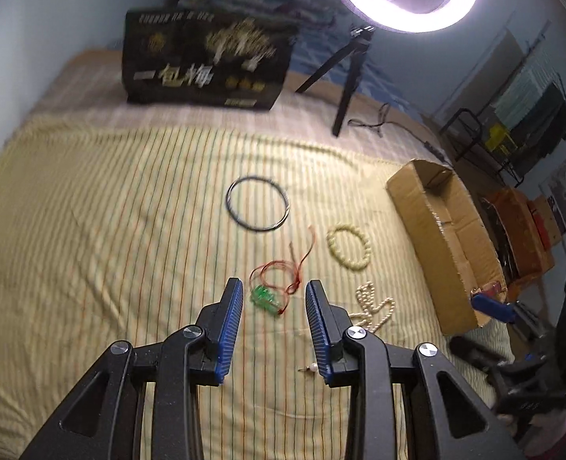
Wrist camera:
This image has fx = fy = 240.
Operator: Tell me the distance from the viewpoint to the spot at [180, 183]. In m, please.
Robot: roughly 0.238m
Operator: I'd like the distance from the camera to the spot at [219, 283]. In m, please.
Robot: roughly 0.208m
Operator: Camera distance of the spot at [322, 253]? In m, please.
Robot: roughly 0.258m
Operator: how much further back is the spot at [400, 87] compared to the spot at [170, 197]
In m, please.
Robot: roughly 1.349m
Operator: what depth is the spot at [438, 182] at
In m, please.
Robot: roughly 0.399m
